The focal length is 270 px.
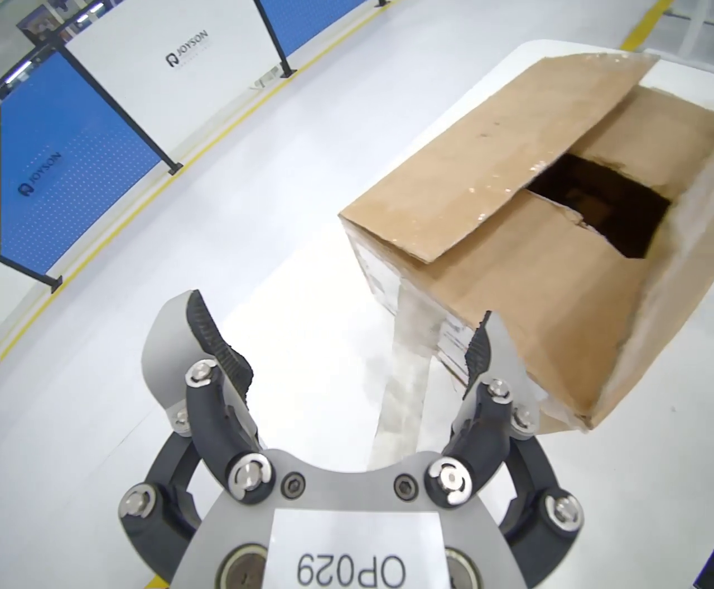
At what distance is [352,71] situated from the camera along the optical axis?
82.92 inches

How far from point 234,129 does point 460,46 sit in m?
1.912

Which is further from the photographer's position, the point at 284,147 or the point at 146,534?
the point at 284,147

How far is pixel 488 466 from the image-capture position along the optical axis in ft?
0.214

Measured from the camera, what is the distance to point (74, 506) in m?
1.121

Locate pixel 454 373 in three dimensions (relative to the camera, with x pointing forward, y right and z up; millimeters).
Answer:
(297, 122, -81)

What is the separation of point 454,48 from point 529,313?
8.320 ft

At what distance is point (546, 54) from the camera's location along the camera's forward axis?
529 mm

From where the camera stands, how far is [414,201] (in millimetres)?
225

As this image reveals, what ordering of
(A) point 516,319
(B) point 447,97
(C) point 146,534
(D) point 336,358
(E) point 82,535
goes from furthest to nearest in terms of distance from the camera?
(B) point 447,97, (E) point 82,535, (D) point 336,358, (A) point 516,319, (C) point 146,534

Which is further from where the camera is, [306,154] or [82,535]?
[306,154]

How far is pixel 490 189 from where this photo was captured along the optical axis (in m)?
0.206

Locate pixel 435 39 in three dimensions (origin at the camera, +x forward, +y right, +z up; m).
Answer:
(1.941, 0.689, 2.027)

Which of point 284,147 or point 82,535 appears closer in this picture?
point 82,535

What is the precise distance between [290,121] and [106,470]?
8.123ft

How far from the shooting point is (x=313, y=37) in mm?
2436

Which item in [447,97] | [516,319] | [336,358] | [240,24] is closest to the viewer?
[516,319]

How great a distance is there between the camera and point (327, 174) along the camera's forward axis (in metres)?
1.603

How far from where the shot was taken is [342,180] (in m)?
1.535

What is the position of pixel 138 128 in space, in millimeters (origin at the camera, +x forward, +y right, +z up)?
(2004, -1666, 1381)

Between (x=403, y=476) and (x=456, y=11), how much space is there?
333.8 cm

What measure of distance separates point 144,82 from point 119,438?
8.047ft

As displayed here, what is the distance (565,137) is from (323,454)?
394 mm
